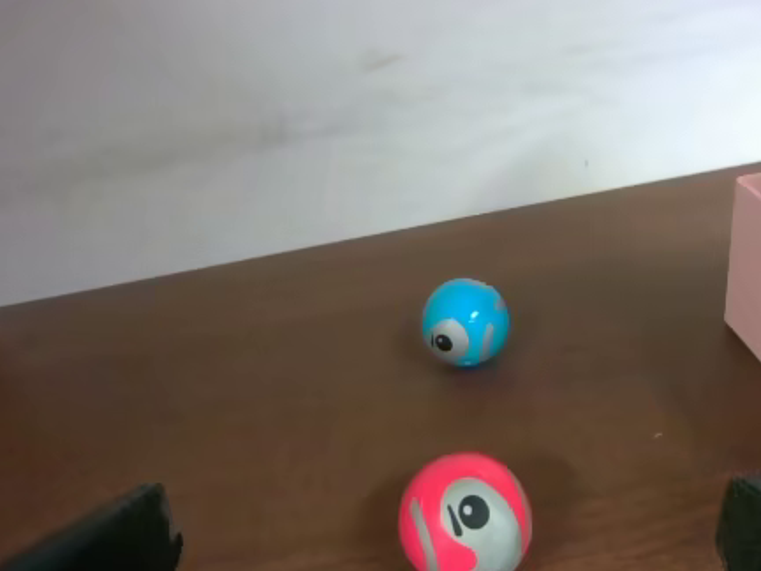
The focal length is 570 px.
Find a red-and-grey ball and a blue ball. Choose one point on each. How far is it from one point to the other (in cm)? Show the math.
Red-and-grey ball: pixel (464, 526), depth ≈ 22.6 cm
Blue ball: pixel (464, 309), depth ≈ 37.0 cm
Offset in the image plane ≈ 8.5 cm
Depth offset = 37.0 - 22.6 = 14.4 cm
Distance = √(offset in the image plane² + depth offset²) = √(8.5² + 14.4²) = 16.7 cm
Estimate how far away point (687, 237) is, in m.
0.494
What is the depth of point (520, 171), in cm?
60.4
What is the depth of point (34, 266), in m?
0.632
